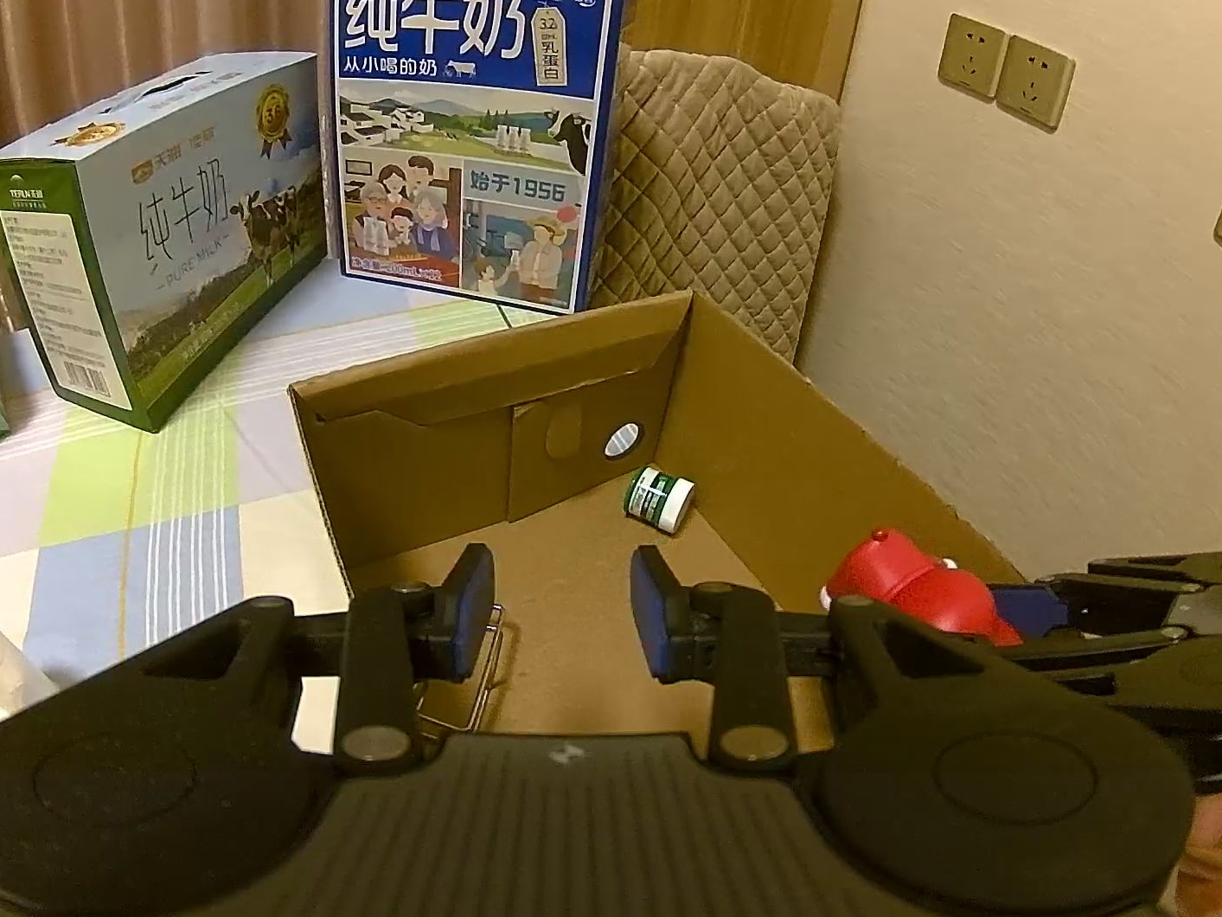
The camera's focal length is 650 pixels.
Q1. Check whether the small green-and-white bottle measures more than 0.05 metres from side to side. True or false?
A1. False.

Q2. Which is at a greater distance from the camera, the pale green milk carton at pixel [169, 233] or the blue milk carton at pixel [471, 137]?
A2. blue milk carton

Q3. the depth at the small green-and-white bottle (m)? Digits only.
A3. 0.366

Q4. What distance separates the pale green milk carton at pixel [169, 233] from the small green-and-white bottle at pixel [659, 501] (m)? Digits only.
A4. 0.361

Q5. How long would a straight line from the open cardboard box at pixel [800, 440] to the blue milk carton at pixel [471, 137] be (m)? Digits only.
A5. 0.331

